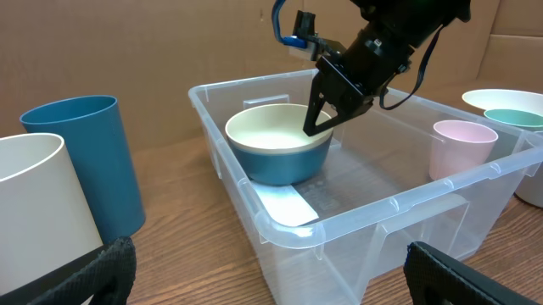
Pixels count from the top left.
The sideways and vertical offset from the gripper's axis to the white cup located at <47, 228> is 169mm left and 69mm down.
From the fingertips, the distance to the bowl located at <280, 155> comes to 273mm.
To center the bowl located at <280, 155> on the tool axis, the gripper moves 10mm right and 92mm down.
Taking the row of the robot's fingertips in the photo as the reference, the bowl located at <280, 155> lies above it.
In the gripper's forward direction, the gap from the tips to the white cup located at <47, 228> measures 88mm.
